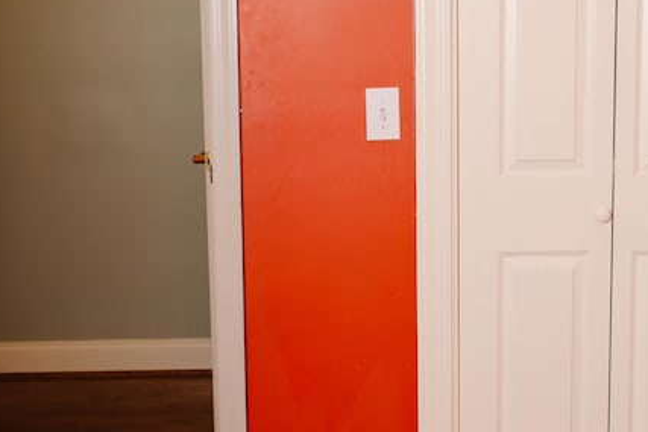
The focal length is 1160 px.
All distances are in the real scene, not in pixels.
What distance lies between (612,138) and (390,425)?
33.0 inches

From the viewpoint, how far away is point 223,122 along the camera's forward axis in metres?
3.16

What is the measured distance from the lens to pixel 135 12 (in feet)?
13.6

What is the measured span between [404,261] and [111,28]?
6.35 feet

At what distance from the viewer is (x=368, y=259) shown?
2.67 metres

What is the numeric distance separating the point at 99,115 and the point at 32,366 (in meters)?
0.97

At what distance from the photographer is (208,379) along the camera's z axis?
4.29m

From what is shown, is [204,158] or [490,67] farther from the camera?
[204,158]

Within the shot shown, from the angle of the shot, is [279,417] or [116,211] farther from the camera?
[116,211]

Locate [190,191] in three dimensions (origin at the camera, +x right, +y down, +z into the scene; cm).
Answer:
(-49, -9, 426)

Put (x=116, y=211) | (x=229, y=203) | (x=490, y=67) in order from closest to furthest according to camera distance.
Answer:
(x=490, y=67), (x=229, y=203), (x=116, y=211)

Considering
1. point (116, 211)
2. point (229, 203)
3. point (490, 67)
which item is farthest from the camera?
point (116, 211)

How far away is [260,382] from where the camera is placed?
2725 mm

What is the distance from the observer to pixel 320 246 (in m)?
2.67

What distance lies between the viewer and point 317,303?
8.83ft

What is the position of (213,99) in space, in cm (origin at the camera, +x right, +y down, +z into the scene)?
(-30, -32, 315)

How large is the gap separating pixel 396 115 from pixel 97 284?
2.03m

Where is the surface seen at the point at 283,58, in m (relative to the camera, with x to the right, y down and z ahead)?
(-0.09, -0.35, 2.60)

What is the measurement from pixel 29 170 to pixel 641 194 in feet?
8.02

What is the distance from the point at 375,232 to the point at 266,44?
19.4 inches

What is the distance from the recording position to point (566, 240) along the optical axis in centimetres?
262

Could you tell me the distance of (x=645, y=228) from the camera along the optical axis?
261 cm

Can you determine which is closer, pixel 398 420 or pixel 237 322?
pixel 398 420
